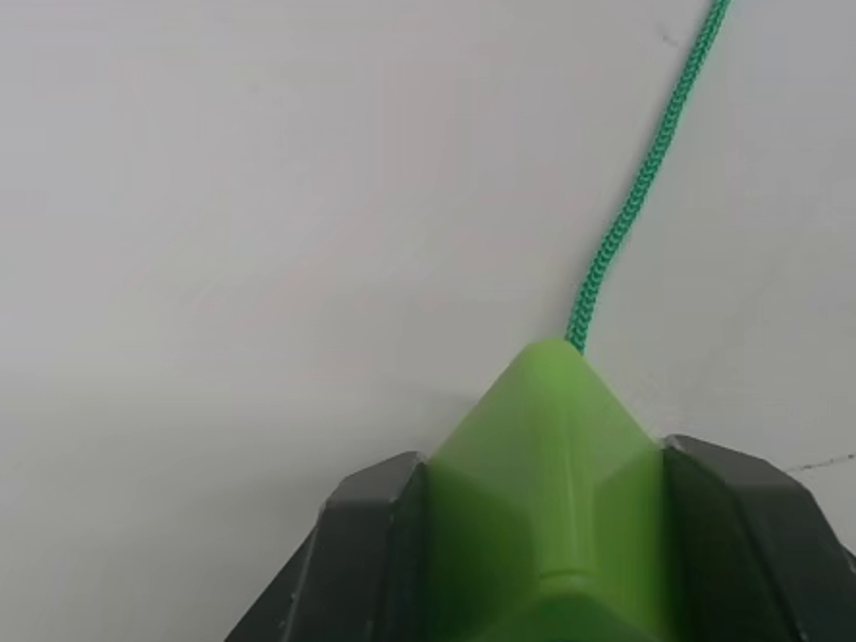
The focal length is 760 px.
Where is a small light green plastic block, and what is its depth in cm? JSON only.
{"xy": [544, 486], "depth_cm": 7.5}
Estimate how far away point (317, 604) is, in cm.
6.4
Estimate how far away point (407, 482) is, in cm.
8.5
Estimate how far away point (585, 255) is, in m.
0.12
